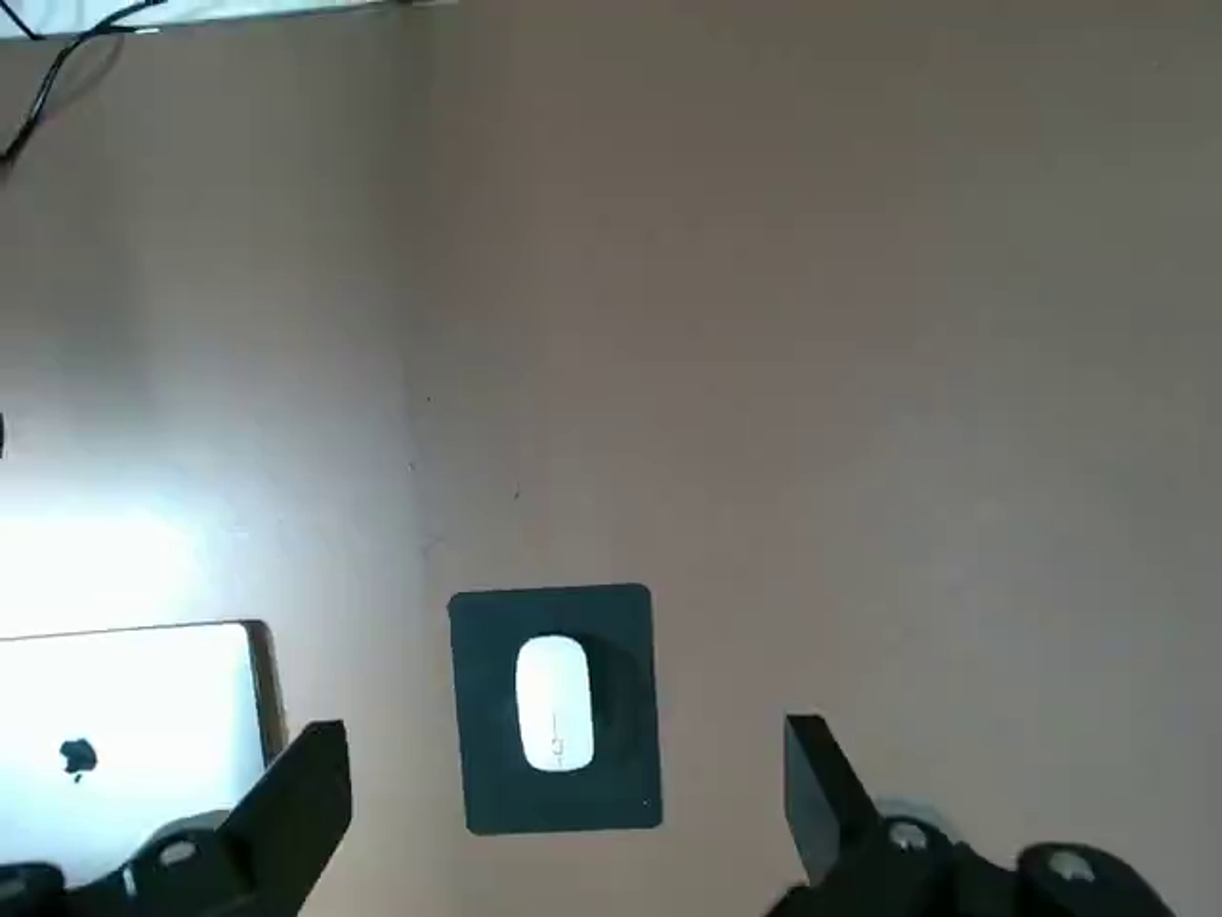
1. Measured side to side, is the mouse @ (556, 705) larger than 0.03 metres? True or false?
True.
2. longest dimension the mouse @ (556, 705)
0.11 metres.
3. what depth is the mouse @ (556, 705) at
0.58 metres.
